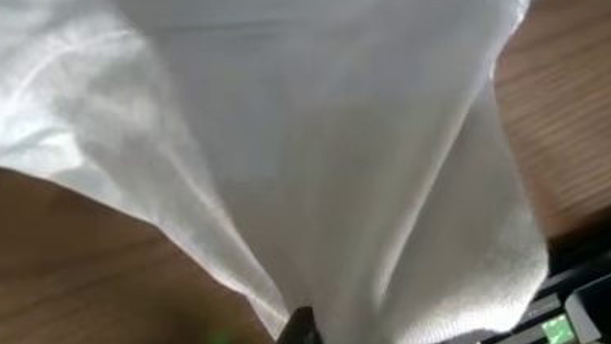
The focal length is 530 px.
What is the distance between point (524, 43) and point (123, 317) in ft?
0.859

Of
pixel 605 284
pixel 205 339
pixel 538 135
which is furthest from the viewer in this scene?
pixel 205 339

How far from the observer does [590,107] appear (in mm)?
258

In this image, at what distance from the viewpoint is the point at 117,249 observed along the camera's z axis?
0.284 meters

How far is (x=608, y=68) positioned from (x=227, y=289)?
0.233 meters

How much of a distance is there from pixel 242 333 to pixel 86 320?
8.9 centimetres

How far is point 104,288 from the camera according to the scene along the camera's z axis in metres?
0.298

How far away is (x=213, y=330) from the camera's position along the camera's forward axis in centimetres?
32.3

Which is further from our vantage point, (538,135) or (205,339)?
(205,339)

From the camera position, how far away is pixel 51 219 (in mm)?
272

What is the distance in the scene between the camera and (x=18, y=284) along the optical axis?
29.3 centimetres

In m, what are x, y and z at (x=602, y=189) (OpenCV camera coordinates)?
(0.166, 0.010, 0.286)

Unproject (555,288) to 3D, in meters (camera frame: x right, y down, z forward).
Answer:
(0.144, 0.067, 0.298)

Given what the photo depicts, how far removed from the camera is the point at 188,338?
325 millimetres

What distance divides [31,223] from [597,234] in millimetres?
308

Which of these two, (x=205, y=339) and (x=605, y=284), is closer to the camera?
(x=605, y=284)

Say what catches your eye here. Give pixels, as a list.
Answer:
- cloth (264, 49)

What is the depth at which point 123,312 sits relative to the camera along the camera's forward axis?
0.310 meters
